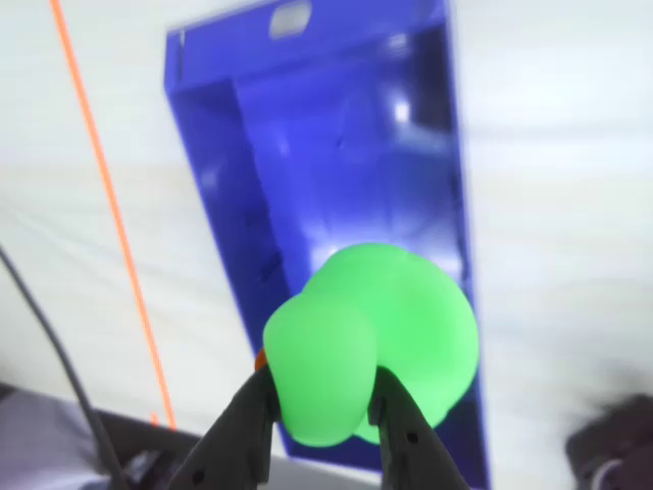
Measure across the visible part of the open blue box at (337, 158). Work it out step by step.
Actual size ≈ 12.1 cm
Edges: (200, 192), (456, 130)
Size in the image = √((456 − 200)² + (192 − 130)²) = 263 px
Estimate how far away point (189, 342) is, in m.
0.288
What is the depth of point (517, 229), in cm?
17.0
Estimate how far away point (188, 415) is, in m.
0.324
